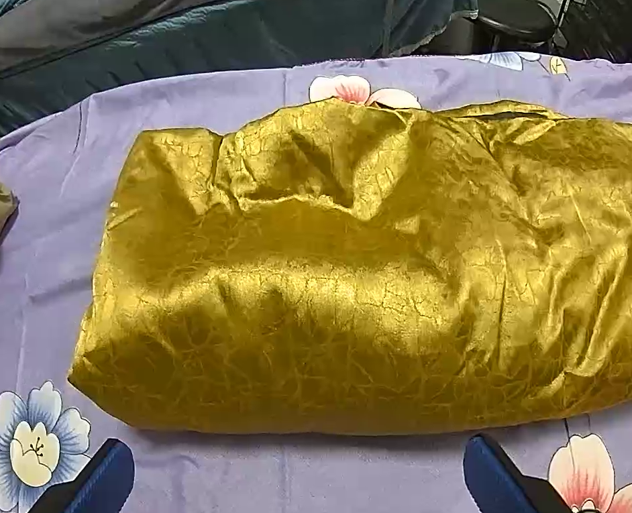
Query: When you look at this photo, can you tell me which of the two, the point at x=165, y=473 or the point at x=365, y=96, is positioned farther away from the camera that took it? Format: JSON
Result: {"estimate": "point at x=365, y=96"}
Query: Depth reading at the point at x=361, y=308? Measure in cm. Format: JSON
Result: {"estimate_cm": 21.7}
Query: How far is the point at x=131, y=255 from where the picture was taken? Measure in cm. Format: JSON
Result: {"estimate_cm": 23.9}
Query: Is it the case that the point at x=145, y=335 lies farther from the camera than the point at x=167, y=511? Format: JSON
Result: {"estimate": false}
